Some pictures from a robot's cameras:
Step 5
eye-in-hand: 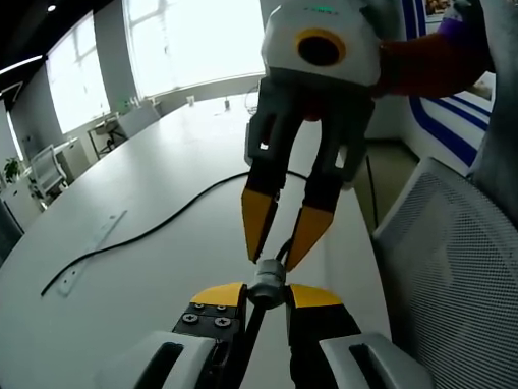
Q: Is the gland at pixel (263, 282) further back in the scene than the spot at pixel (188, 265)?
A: No.
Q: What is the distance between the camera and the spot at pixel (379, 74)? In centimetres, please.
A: 10.2 cm.
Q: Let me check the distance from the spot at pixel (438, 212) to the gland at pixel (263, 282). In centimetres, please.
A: 25.1 cm.
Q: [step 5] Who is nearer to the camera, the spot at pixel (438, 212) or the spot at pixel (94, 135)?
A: The spot at pixel (438, 212).
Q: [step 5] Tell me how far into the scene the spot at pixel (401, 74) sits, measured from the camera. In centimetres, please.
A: 16.6 cm.
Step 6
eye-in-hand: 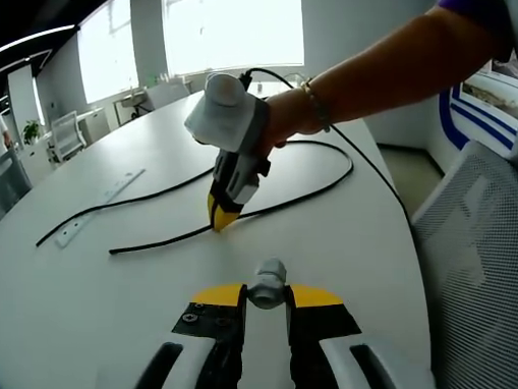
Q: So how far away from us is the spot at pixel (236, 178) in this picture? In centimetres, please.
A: 25.8 cm.
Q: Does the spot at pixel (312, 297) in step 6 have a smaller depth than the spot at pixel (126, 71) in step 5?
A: Yes.
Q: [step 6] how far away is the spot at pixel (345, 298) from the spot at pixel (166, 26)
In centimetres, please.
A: 334.5 cm.
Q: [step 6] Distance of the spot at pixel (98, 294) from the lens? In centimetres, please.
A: 21.1 cm.
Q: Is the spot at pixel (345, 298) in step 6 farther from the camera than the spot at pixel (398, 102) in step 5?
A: No.
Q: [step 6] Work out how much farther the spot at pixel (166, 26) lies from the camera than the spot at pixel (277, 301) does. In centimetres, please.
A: 198.2 cm.
